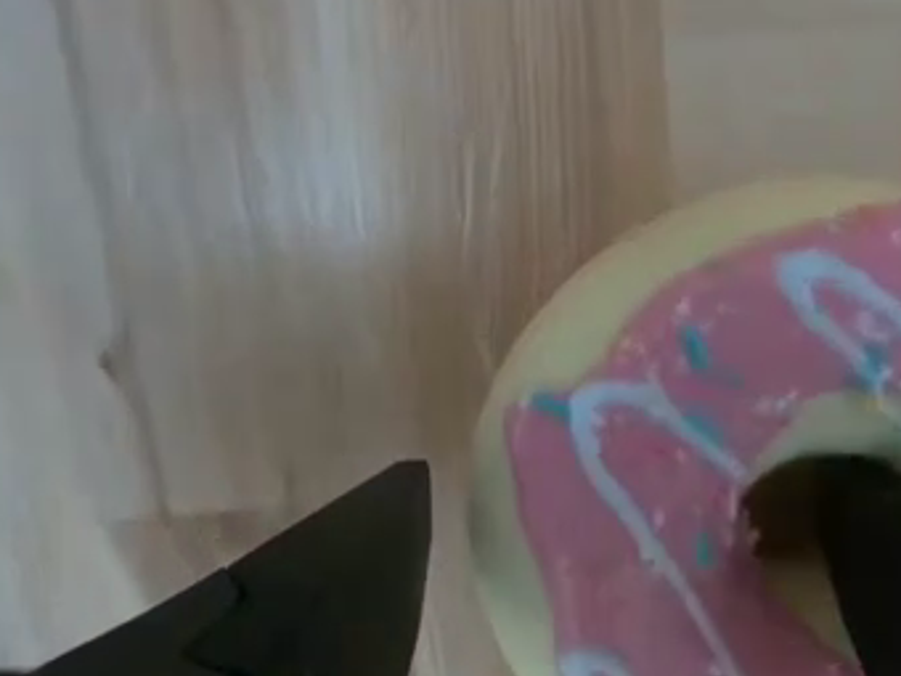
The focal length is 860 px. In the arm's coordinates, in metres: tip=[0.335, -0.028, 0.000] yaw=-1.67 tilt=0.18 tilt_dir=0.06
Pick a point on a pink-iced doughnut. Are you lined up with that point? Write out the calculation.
Pink-iced doughnut: at (639, 475)
Going straight down, the gripper lands at: (638, 495)
Error right in the picture ≈ -0.001 m
Error up in the picture ≈ 0.008 m
Picture right, in the arm's axes = (cos(yaw), sin(yaw)) = (cos(-1.67), sin(-1.67)) = (-0.099, -0.995)
Picture up, in the arm's axes = (-sin(yaw), cos(yaw)) = (0.995, -0.099)
Move = error right × picture right + error up × picture up = -0.001 × (-0.099, -0.995) + 0.008 × (0.995, -0.099) = (0.008, 0.000) m
New position = tip + move = (0.335, -0.028) + (0.008, 0.000) = (0.343, -0.028) m
Length of the move = √(0.008² + 0.000²) = 0.008 m
Lined up (within 0.02 m)? 0.008 < 0.02, so yes
